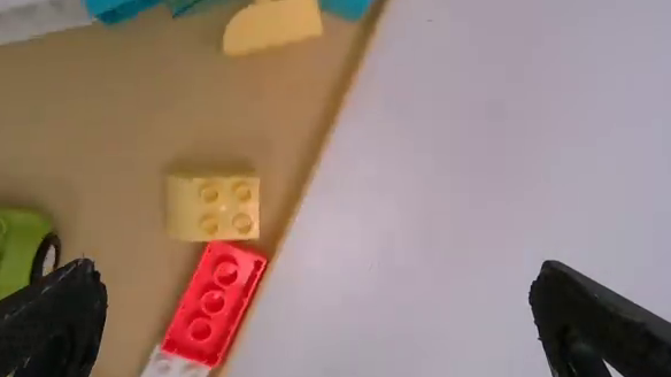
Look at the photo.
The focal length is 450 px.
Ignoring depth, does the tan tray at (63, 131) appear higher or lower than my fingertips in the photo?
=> higher
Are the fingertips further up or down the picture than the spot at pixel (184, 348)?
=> up
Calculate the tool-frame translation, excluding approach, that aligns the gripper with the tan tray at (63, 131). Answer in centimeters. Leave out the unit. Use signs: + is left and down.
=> 12.7, 3.0
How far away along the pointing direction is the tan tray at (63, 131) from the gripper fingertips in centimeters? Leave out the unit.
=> 13.1
